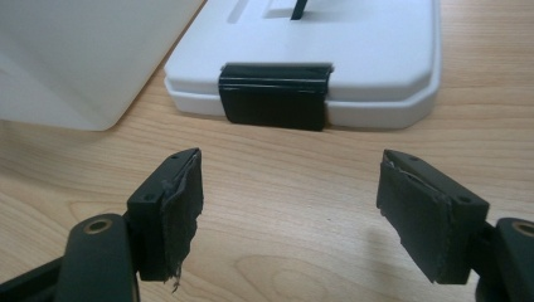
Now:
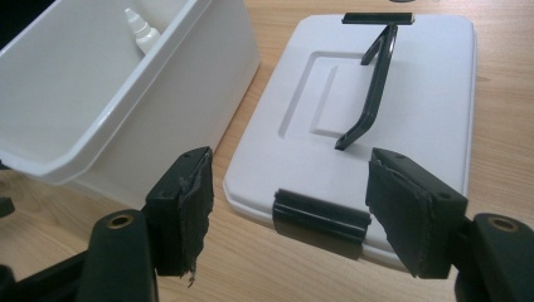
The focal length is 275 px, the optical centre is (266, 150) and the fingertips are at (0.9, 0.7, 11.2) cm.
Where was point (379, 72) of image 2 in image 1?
out of view
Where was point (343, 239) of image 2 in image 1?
[302, 97]
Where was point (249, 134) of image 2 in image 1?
[196, 25]
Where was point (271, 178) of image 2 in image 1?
[218, 56]
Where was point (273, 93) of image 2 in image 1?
out of view
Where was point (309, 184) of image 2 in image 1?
[261, 53]
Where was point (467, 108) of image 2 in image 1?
out of view
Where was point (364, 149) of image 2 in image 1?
[323, 14]
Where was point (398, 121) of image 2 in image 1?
out of view
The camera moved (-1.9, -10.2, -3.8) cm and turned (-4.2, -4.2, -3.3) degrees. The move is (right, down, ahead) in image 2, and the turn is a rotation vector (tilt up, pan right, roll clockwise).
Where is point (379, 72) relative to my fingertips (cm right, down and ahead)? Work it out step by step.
Match in image 1: out of view, so can't triangulate
Depth ~ 19.6 cm
Right of the camera = (x - centre x) * depth / focal length = (379 - 266) * 19.6 / 275 = 8.1 cm
Down from the camera = (y - centre y) * depth / focal length = (72 - 150) * 19.6 / 275 = -5.6 cm
Offset = (right, down, depth) - fingertips = (8.1, -5.6, 19.6) - (0.9, 0.7, 11.2) = (7.2, -6.3, 8.4) cm
Is that point where the fingertips would close? no
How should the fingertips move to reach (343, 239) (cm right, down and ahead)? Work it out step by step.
Match in image 1: (302, 97)
Lens distortion: small
Without the rotation = (302, 97) rotated by (4.2, 4.2, 3.3) degrees = (327, 78)
Shift in y = 78 - 239 = -161 px
Pixels from centre = 78 - 150 = -72 px
Depth = (focal length * move down - pixels from centre * move ahead) / shift = (275 * (-10.2) - (-72) * (-3.8)) / (-161) = (-2805 - 273.6) / (-161) = -3078.6 / (-161) = 19.1 cm
Right of the camera = (x - centre x) * depth / focal length = (343 - 266) * 19.1 / 275 = 5.3 cm
Down from the camera = (y - centre y) * depth / focal length = (239 - 150) * 19.1 / 275 = 6.2 cm
Offset = (right, down, depth) - fingertips = (5.3, 6.2, 19.1) - (0.9, 0.7, 11.2) = (4.4, 5.5, 7.9) cm
Is that point where the fingertips would close? no
